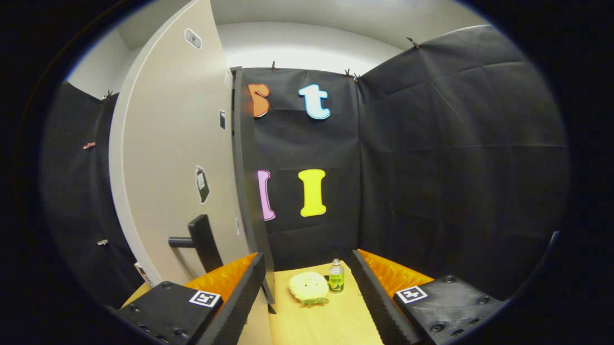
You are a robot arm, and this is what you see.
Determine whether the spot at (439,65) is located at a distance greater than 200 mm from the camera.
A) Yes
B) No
A)
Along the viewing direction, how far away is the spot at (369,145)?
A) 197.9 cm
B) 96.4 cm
B)
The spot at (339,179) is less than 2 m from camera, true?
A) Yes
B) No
A)
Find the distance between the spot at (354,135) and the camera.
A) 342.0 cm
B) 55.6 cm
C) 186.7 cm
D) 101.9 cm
D)
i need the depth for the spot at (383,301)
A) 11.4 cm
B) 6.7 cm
B)
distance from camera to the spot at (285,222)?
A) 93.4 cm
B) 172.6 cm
A)
